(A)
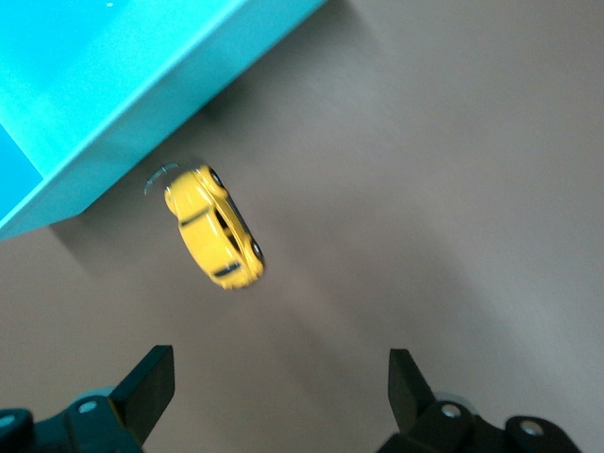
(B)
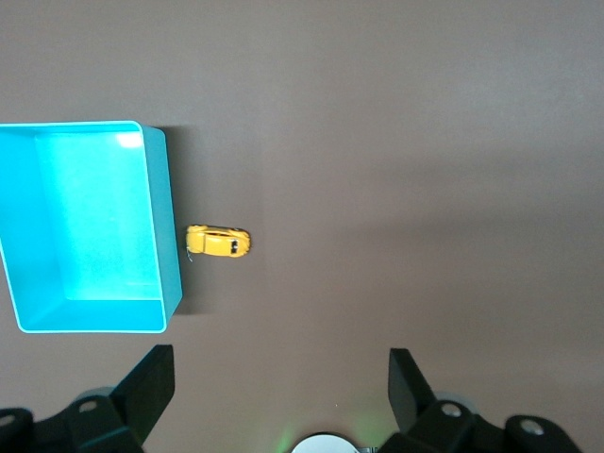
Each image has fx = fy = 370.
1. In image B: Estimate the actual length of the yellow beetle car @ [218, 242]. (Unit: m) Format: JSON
{"answer_m": 0.107}
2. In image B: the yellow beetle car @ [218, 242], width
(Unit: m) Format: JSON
{"answer_m": 0.049}
